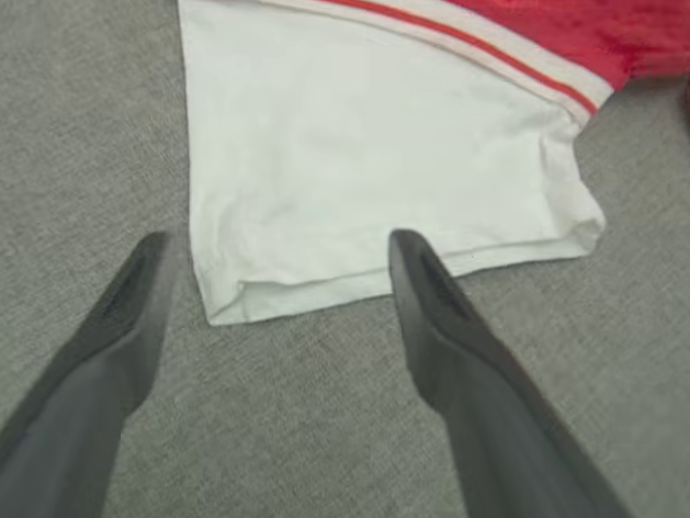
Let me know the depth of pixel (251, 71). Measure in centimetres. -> 18.0 cm
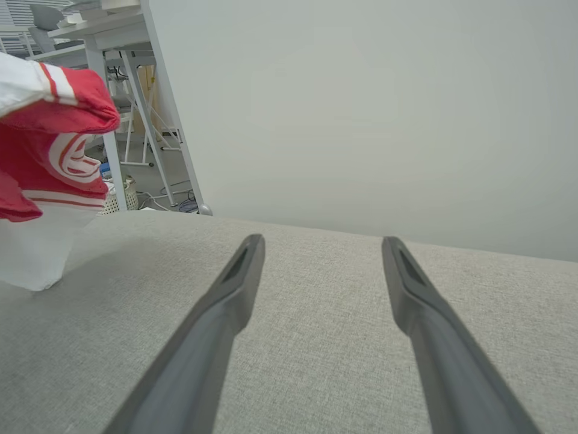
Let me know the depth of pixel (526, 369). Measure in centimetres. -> 19.5 cm
